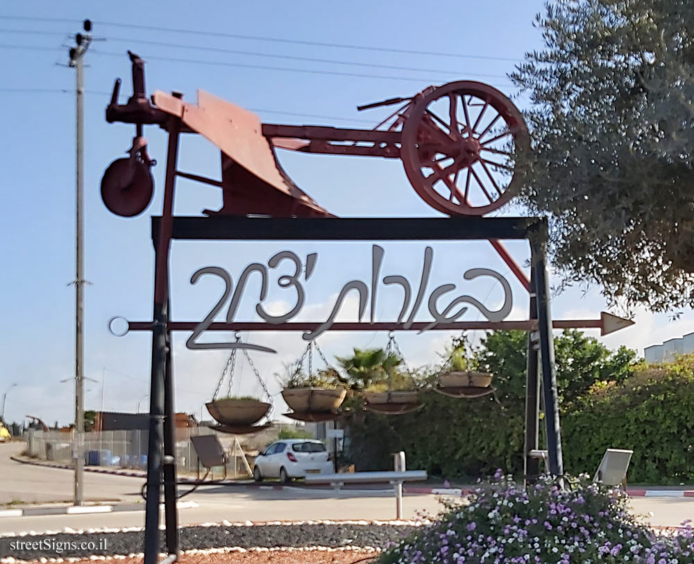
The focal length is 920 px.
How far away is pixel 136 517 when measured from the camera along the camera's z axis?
14.3m

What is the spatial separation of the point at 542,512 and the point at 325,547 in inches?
145

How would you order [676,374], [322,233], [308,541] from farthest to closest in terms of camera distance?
[676,374] > [308,541] > [322,233]

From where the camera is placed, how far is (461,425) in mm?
20797

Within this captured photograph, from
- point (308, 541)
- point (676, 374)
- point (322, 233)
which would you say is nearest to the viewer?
point (322, 233)

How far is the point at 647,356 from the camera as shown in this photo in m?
41.4

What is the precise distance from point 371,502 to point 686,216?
475 inches

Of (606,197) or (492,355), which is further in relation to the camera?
(492,355)

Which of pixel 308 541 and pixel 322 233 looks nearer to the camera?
pixel 322 233

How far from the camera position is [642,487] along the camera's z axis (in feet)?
60.1

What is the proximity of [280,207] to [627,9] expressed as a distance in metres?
3.59

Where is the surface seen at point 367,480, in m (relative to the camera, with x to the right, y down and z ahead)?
(0.26, 2.50, 11.56)

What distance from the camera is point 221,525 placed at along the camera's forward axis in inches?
419

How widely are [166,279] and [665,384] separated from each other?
14.1 m

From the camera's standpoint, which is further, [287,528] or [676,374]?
[676,374]

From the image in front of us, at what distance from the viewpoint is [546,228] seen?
21.7ft

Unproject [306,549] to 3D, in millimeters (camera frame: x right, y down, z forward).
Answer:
(-394, 2592, 8914)

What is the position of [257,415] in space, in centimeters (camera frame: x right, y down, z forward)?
(-78, 115, 796)

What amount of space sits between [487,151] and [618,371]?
1397cm

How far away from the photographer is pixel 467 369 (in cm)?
1062

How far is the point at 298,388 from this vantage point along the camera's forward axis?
8.17 metres

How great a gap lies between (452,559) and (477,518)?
424 millimetres

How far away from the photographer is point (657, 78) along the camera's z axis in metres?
5.20
